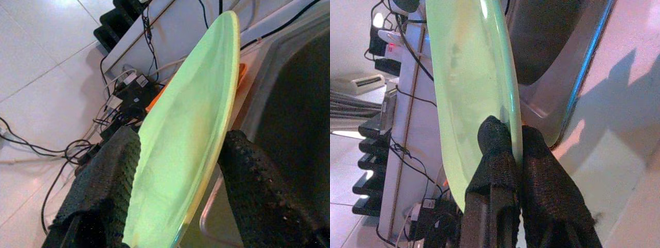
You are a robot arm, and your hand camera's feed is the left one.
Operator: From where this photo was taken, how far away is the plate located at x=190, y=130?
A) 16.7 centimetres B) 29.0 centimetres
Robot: A
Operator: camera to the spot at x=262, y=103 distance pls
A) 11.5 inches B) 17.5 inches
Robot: A
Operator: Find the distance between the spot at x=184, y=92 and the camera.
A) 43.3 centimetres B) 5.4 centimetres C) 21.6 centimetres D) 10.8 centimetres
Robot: C
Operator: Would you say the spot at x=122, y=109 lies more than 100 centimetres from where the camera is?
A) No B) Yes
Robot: A
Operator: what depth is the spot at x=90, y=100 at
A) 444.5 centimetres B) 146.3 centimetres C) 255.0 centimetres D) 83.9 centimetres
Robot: D
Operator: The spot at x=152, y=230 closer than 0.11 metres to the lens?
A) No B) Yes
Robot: A
